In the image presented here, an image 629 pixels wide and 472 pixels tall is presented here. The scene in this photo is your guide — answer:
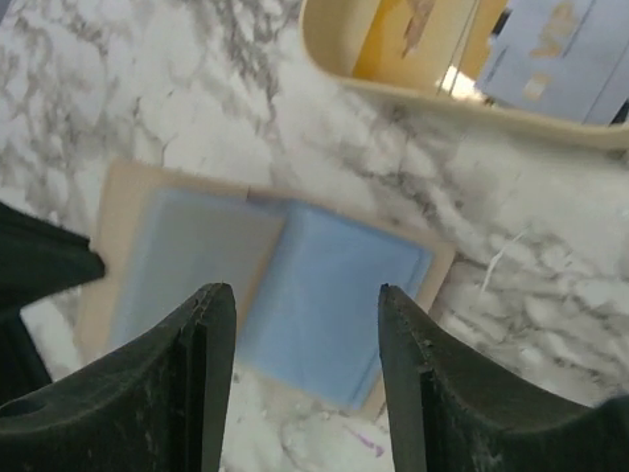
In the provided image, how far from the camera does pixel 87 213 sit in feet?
1.50

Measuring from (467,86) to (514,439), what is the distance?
0.25 meters

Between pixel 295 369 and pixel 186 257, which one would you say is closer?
pixel 186 257

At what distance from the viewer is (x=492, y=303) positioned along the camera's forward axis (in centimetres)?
27.0

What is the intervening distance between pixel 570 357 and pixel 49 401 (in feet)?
0.75

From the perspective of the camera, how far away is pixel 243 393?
1.151 feet

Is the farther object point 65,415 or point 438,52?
point 438,52

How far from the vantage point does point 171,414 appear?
0.09 m

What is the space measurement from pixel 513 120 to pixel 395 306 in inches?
5.72

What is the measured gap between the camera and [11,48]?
0.55 metres

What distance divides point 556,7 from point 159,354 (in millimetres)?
238

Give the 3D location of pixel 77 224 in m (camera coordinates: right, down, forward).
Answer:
(-0.191, -0.010, 0.465)

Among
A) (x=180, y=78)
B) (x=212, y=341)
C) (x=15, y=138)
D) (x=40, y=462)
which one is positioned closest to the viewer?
(x=40, y=462)

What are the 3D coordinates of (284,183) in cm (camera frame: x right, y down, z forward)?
(-1.8, -3.2, 34.7)

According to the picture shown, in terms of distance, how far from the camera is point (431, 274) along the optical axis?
27.9cm

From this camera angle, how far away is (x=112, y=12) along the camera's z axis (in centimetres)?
46.4

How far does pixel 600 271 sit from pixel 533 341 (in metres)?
0.04

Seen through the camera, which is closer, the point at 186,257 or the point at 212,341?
the point at 212,341

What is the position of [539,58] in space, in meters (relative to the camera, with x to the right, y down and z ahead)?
(0.101, -0.079, 0.253)

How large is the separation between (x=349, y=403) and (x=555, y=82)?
7.22 inches

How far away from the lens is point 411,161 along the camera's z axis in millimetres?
300

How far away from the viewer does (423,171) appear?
0.970ft

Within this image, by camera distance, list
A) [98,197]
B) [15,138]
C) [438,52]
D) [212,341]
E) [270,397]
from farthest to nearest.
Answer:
[15,138]
[98,197]
[270,397]
[438,52]
[212,341]
